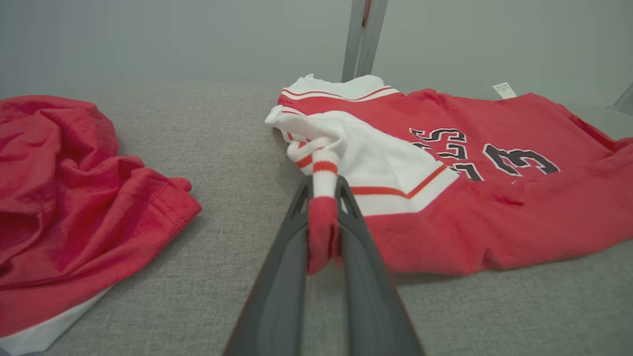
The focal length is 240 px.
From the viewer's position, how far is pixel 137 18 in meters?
0.537

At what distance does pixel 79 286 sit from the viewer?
0.119 metres

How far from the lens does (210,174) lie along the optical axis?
0.652 ft

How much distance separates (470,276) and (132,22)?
777 millimetres

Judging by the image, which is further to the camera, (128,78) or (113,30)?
(128,78)

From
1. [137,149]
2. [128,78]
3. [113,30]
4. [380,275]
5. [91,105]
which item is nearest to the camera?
[380,275]

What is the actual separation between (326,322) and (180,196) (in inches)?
4.54

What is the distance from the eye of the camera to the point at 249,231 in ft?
0.536

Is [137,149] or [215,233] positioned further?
[137,149]

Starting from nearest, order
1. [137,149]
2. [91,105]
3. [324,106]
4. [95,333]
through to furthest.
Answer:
[95,333] → [91,105] → [137,149] → [324,106]

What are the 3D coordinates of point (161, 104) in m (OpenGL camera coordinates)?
(-0.186, 0.079, -0.286)

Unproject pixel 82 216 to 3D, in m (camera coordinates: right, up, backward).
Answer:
(-0.136, -0.027, -0.134)

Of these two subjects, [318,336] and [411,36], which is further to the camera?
[411,36]

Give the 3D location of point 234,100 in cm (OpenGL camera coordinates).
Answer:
(-10.3, 8.9, -30.5)

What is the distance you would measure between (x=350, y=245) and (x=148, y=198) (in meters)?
0.138

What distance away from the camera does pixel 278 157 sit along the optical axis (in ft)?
0.717

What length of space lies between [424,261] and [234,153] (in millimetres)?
174

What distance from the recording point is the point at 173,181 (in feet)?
0.547

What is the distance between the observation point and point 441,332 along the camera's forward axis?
130mm

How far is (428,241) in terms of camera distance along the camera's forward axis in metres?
0.138

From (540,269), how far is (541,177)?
9.2 centimetres

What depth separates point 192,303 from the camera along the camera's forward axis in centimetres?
13.0

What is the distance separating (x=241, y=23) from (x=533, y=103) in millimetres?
602
